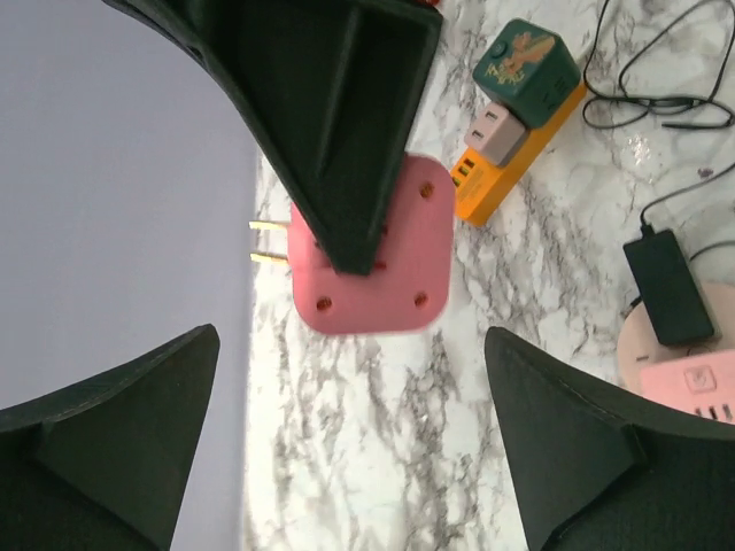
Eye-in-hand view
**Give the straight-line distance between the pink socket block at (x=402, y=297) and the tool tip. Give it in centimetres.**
2.7

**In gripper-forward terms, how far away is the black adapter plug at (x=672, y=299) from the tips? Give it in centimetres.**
8.7

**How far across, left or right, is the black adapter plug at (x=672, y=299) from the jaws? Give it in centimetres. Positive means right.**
+19.3

